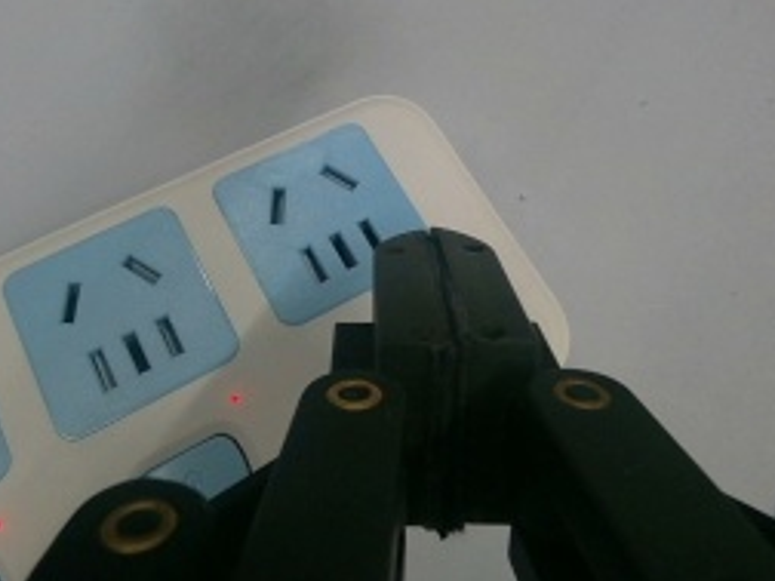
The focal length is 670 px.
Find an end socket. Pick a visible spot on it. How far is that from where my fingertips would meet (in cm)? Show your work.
Where the fingertips would meet: pixel (426, 281), depth ≈ 11.2 cm
End socket: pixel (318, 222), depth ≈ 13.0 cm
Forward = object depth - fingertip depth = 13.0 - 11.2 = 1.8 cm
Right of the fingertips ≈ -1.9 cm
Down from the fingertips ≈ -1.0 cm
Total distance = sqrt(forward^2 + right^2 + down^2) = sqrt(1.8^2 + (-1.9)^2 + (-1.0)^2) = 2.8 cm
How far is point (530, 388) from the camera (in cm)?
7.3
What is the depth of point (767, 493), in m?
0.145
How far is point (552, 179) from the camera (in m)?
0.172
